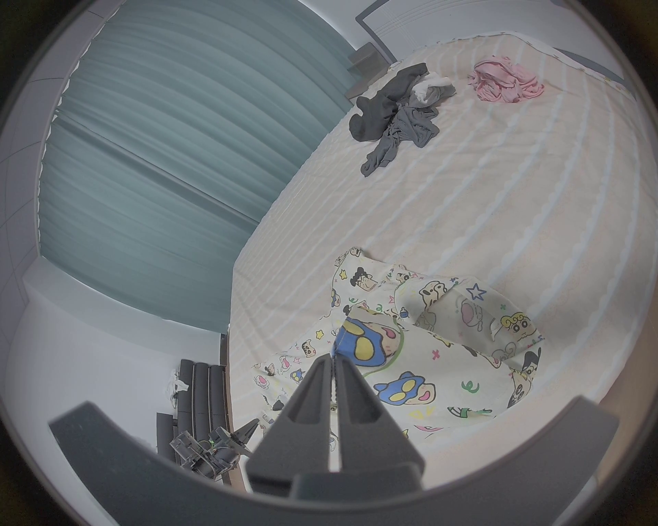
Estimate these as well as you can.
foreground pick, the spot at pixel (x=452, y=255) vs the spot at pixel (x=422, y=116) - the spot at pixel (x=452, y=255)
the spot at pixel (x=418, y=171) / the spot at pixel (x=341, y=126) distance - 77.3 cm
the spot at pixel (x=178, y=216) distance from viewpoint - 115.6 cm
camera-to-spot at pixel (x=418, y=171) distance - 36.9 cm
